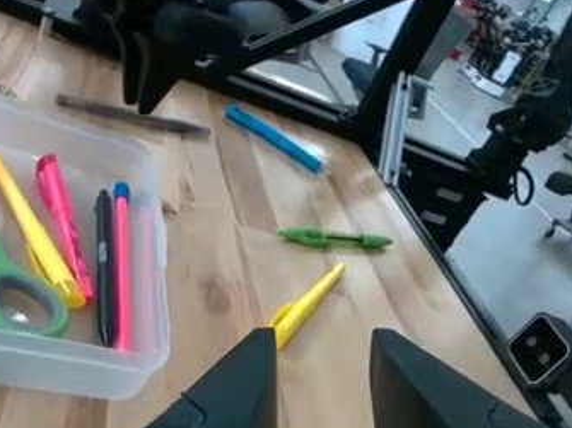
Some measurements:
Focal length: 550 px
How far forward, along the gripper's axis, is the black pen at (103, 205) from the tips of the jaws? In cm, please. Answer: 26.3 centimeters
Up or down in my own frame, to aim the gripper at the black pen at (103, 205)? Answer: down
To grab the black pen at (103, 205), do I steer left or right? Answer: left
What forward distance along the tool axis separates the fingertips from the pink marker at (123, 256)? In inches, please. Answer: 8.7 inches
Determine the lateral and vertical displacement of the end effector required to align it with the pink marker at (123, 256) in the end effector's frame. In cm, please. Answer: 10.7 centimeters to the left, 5.6 centimeters down
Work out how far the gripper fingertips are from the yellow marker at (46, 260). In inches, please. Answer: 9.2 inches
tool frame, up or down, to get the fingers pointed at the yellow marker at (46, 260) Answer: down
